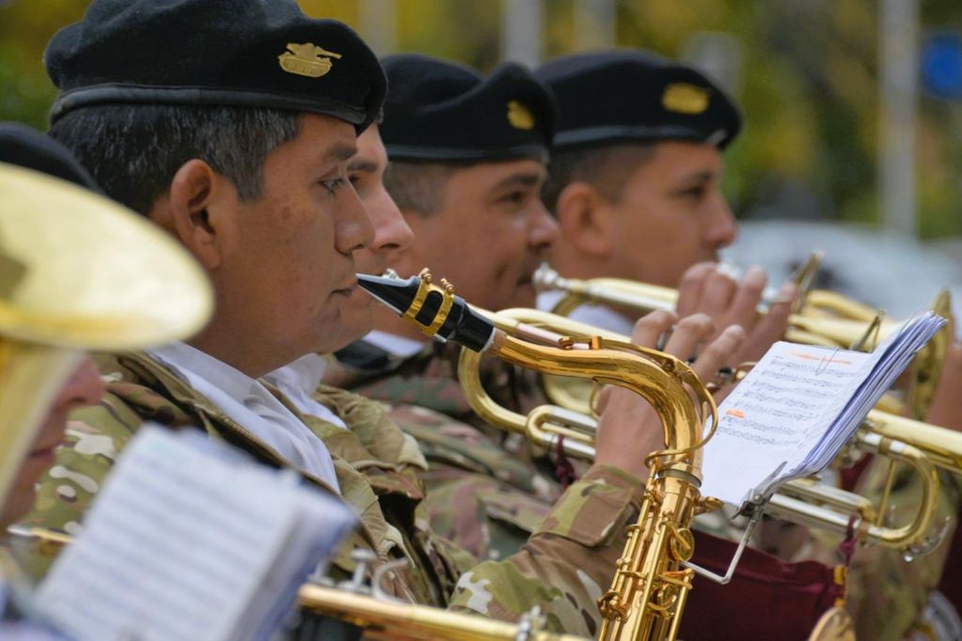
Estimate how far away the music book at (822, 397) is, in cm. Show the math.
Opposite edges: (702, 494), (944, 319)
Actual size: about 45.2 cm
Size in pixels = sqrt((944 - 702)^2 + (494 - 319)^2) = 299 px
Focal length: about 3260 px
Distance = focal length * actual size / size in pixels = 3260 * 45.2 / 299 = 492.8 cm
